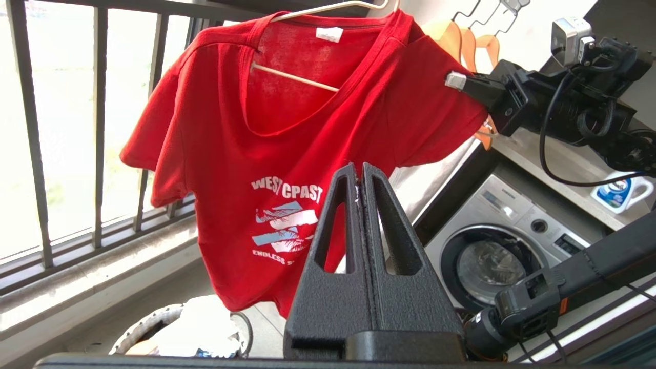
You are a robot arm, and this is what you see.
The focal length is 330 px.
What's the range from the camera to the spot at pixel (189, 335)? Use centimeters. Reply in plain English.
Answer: The distance between the lens and the spot at pixel (189, 335) is 93.0 centimeters.
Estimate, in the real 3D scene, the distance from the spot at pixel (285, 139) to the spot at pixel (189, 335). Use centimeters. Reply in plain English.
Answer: The 3D distance between the spot at pixel (285, 139) and the spot at pixel (189, 335) comes to 76.9 centimeters.
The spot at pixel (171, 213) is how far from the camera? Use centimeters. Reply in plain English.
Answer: The range from the camera to the spot at pixel (171, 213) is 121.3 centimeters.
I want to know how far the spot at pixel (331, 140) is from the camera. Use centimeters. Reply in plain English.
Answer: The distance between the lens and the spot at pixel (331, 140) is 42.4 centimeters.
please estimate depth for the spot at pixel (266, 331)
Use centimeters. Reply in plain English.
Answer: The camera sees the spot at pixel (266, 331) at a depth of 138.6 centimeters.
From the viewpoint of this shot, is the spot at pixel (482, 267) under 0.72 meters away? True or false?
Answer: False
